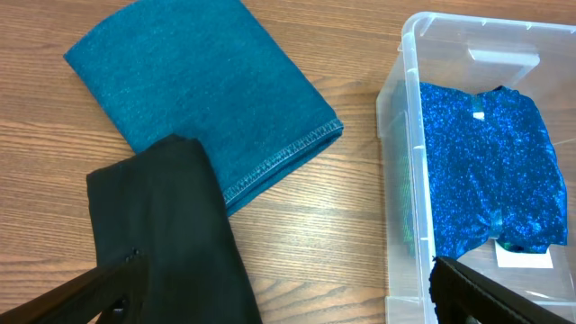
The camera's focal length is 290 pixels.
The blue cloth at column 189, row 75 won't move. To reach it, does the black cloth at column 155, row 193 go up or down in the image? up
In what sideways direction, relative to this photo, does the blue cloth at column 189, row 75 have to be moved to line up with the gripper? right
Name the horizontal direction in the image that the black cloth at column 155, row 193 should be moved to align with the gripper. right
